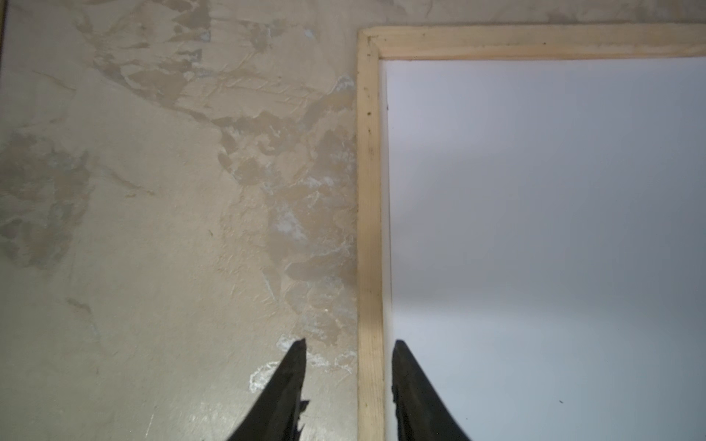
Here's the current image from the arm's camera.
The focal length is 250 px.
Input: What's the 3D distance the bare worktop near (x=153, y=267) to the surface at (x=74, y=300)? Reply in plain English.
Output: I get 55 mm.
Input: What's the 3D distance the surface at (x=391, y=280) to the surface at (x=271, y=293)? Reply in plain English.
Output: I get 78 mm.
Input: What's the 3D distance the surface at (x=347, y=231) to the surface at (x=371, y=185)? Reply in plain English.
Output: I get 33 mm.
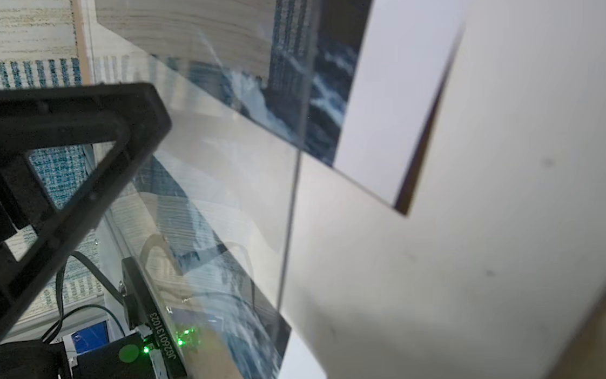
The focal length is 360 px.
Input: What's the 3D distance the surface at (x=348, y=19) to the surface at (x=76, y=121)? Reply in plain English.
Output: I get 72 mm.
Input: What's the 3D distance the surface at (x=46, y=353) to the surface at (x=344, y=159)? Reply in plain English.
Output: I get 265 mm.
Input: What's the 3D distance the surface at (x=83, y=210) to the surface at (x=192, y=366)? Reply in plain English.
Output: I get 168 mm.
